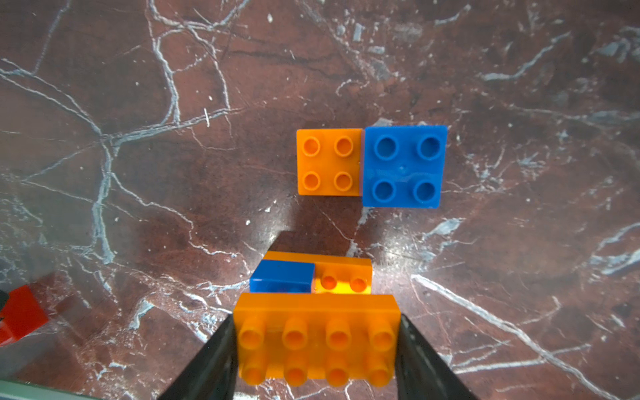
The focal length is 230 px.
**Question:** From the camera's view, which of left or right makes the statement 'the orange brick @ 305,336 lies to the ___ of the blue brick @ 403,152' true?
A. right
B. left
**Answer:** B. left

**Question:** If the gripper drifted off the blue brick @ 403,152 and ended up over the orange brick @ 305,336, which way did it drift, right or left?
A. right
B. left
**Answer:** B. left

